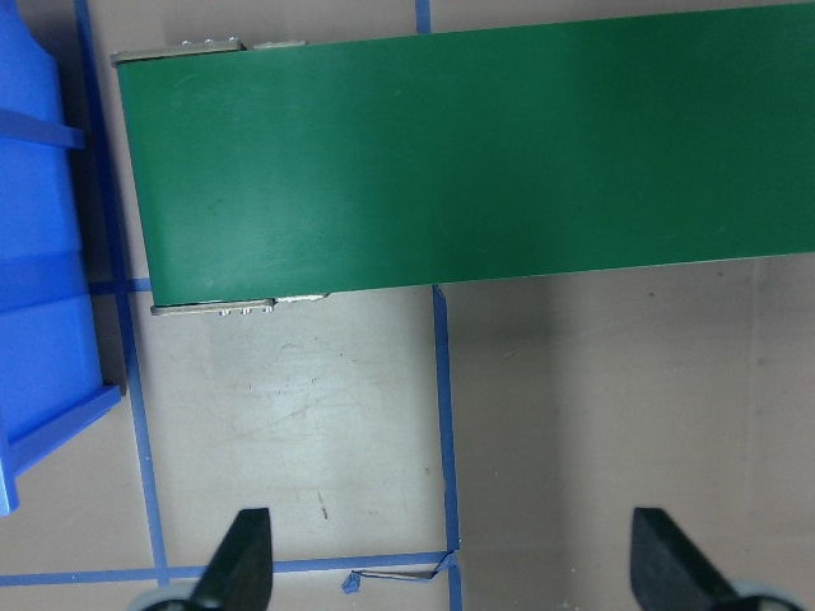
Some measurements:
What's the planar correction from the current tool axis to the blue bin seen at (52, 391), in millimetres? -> 249mm left, 23mm down.
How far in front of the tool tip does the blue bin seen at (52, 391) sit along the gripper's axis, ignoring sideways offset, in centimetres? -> 22.3cm.
